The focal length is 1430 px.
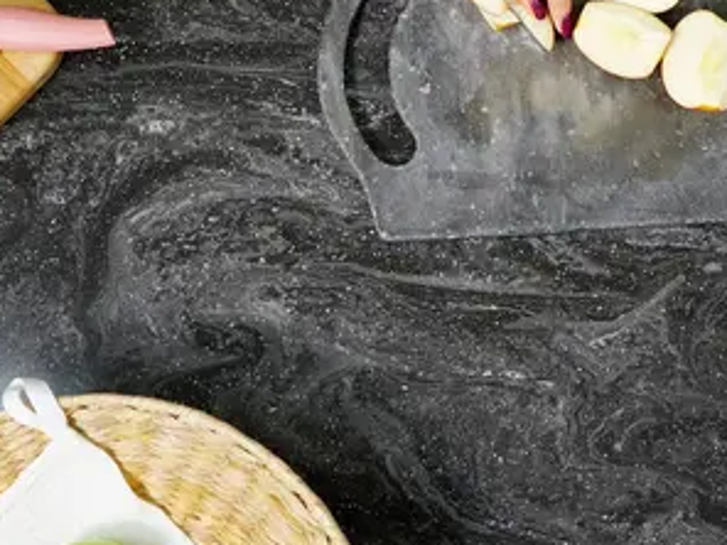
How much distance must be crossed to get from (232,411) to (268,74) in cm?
30

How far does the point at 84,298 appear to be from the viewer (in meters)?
1.29

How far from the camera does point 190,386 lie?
1.27 meters

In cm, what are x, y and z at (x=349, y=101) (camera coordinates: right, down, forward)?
(-1, -15, 127)

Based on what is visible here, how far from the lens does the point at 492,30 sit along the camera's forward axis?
123 centimetres

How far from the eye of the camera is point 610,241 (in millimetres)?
1217

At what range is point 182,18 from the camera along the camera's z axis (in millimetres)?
1304

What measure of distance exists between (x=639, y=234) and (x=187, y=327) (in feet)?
1.33

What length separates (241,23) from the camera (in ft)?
4.25

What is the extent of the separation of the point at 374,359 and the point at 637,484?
25 cm

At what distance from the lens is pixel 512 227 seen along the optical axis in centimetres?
121

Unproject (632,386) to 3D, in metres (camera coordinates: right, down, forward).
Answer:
(0.23, 0.10, 1.21)

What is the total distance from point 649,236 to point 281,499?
1.26 ft

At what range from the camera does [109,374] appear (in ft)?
4.21

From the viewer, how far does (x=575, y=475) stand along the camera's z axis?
3.95 ft

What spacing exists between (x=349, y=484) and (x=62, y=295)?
1.01 ft

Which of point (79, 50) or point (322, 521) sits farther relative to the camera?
point (79, 50)

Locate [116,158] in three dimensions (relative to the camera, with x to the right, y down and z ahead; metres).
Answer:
(-0.22, -0.10, 1.30)

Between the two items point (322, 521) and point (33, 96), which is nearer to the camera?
point (322, 521)

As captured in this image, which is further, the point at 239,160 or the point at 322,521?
the point at 239,160

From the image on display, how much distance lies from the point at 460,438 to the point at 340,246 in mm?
197
